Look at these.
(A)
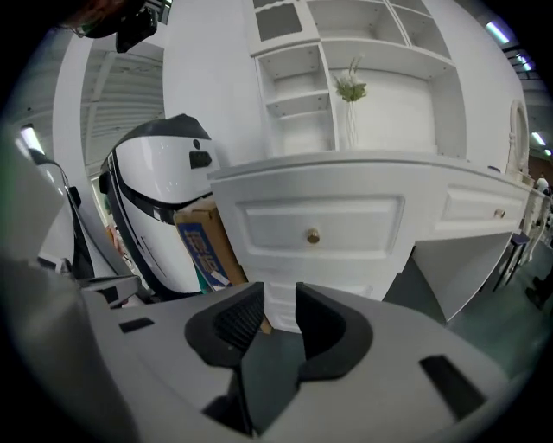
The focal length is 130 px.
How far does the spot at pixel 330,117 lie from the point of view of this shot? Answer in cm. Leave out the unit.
45.4

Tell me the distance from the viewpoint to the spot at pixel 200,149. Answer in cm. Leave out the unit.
53.7

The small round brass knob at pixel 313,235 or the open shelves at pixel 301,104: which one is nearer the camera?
small round brass knob

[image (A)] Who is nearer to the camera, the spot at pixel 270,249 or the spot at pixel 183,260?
spot at pixel 270,249

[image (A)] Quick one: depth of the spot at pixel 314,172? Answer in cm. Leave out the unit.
17.6

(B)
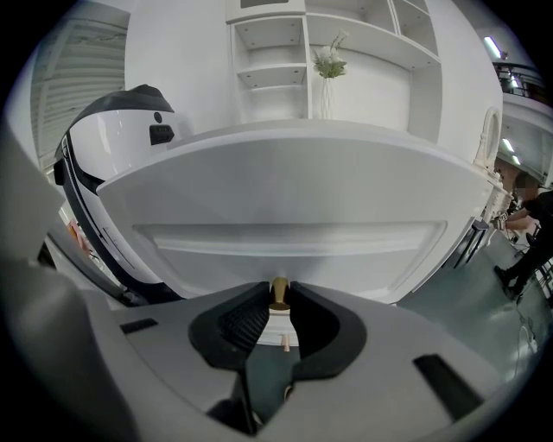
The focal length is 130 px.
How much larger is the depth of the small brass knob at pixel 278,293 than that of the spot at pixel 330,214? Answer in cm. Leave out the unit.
2.5

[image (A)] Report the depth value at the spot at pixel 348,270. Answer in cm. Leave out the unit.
23.9

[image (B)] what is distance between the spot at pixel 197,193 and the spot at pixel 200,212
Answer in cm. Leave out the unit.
1.5

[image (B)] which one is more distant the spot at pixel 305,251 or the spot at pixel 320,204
spot at pixel 305,251

